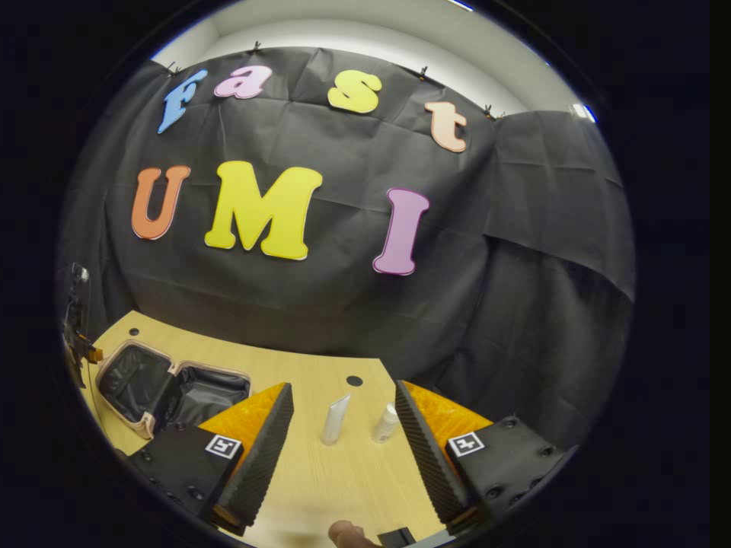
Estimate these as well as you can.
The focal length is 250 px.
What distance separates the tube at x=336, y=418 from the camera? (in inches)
~16.1 in
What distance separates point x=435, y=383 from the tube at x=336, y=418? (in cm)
~78.7 cm
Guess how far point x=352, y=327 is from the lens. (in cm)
~85.9 cm
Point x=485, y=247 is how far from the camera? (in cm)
~97.6 cm
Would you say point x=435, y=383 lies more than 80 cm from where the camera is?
yes
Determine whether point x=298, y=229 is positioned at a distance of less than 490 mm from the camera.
no
